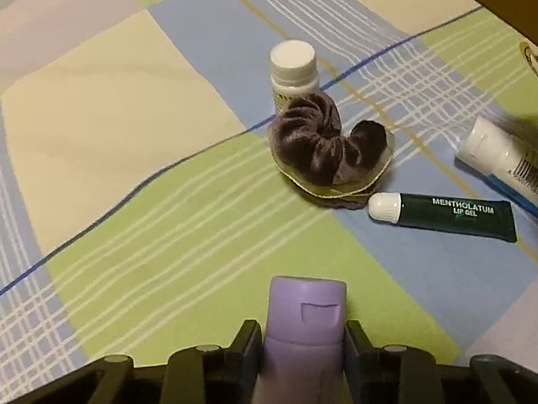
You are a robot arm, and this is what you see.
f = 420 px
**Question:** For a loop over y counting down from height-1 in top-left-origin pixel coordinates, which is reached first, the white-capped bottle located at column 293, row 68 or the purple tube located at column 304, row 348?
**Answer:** the purple tube

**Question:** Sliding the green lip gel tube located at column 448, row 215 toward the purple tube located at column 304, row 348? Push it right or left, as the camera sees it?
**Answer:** left

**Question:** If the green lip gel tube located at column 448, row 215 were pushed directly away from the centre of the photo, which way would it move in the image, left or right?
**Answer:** right

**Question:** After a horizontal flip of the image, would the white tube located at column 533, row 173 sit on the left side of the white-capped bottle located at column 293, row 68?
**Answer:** yes

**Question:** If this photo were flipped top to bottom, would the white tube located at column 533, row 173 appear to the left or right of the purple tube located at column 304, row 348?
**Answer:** right

